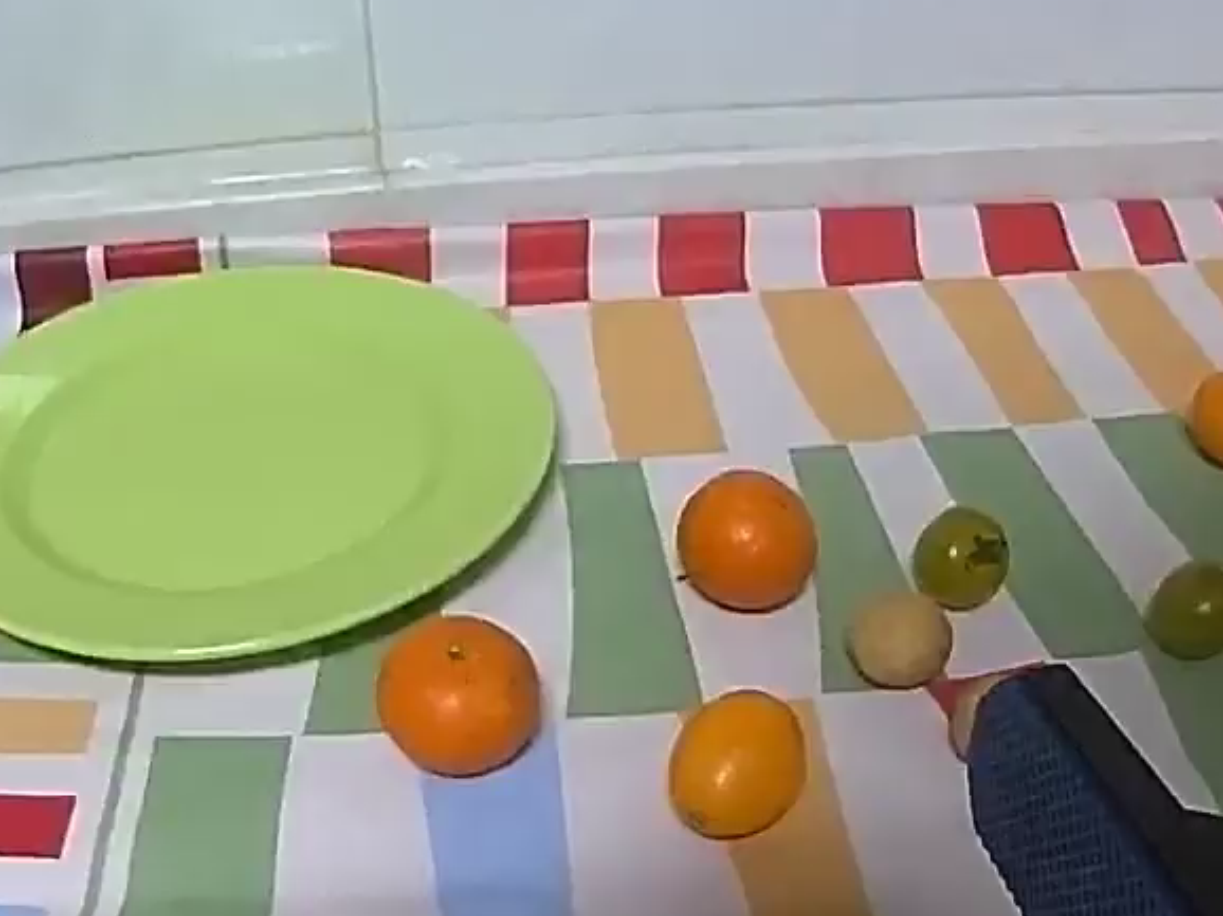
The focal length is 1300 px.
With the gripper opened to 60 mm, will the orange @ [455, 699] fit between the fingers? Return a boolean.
True

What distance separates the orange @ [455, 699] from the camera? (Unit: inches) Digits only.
11.9

